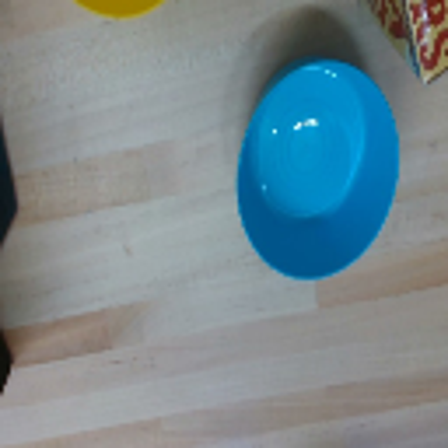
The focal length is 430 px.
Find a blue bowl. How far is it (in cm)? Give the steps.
Location: (320, 166)
Opposite edges: (239, 169), (397, 169)
Size in pixels = 397 - 239 = 158 px
Physical size ≈ 11.8 cm
Depth = focal length × physical size / size in pixels = 430 × 11.8 / 158 = 32.1 cm
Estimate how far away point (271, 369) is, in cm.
43.3
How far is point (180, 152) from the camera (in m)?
0.349
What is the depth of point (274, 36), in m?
0.316
